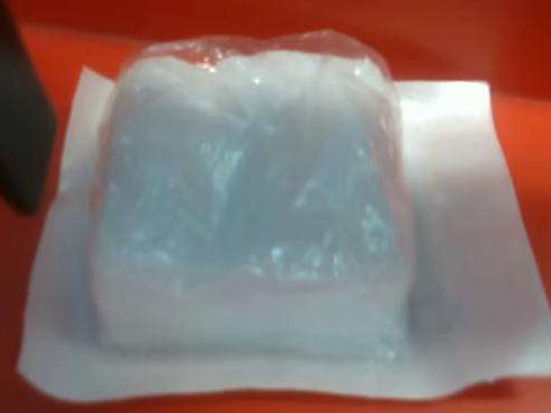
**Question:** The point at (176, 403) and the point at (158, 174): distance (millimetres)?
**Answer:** 37 mm

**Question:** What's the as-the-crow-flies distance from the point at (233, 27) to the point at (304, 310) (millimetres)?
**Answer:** 75 mm

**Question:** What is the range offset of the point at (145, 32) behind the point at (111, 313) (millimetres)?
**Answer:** 52 mm

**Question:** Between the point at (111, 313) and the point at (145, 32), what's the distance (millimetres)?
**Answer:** 77 mm

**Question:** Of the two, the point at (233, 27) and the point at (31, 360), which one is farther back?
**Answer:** The point at (233, 27)

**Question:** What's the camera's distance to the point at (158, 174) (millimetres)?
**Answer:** 106 mm

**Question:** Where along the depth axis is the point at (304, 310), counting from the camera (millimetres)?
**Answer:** 103 mm

